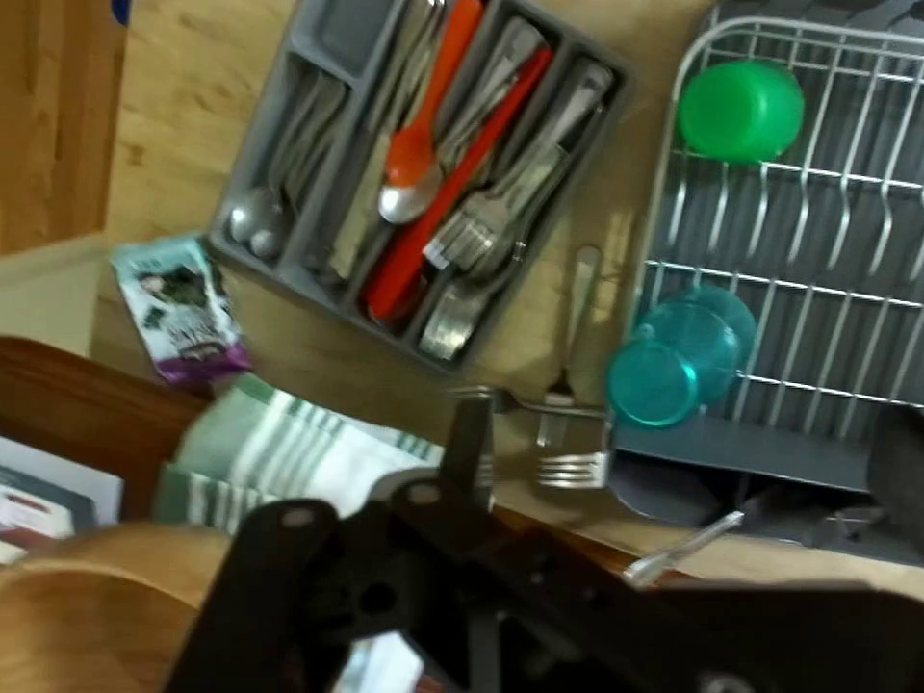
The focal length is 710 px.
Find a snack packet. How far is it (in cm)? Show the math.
Position in the image: (168, 277)
Edges: (156, 241), (205, 380)
Apparent size = sqrt((205 - 156)^2 + (380 - 241)^2) = 147 px
Physical size: about 13.6 cm
Depth = focal length * physical size / apparent size = 710 * 13.6 / 147 = 65.7 cm
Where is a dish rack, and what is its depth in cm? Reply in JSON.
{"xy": [917, 246], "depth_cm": 55.0}
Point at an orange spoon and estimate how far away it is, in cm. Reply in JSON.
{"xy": [412, 171], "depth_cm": 58.3}
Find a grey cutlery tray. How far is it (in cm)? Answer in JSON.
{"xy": [340, 30], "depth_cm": 58.1}
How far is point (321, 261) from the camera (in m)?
0.631
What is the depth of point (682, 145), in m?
0.541
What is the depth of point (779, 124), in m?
0.475
